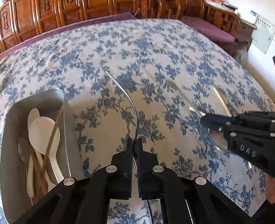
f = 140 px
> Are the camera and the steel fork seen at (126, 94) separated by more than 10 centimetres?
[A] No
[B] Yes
[B]
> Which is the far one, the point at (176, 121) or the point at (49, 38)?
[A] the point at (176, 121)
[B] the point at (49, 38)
[B]
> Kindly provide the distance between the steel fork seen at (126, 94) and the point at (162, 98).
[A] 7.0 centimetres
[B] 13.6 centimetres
[A]
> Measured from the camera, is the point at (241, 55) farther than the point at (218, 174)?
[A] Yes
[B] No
[A]
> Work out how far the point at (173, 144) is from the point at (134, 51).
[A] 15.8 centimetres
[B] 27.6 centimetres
[B]
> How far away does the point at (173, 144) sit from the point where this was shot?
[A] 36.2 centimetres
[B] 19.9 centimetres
[B]
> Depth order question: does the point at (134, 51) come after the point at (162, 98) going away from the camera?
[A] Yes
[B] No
[A]
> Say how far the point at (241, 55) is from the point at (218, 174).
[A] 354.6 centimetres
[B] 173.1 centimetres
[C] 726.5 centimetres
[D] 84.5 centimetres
[B]
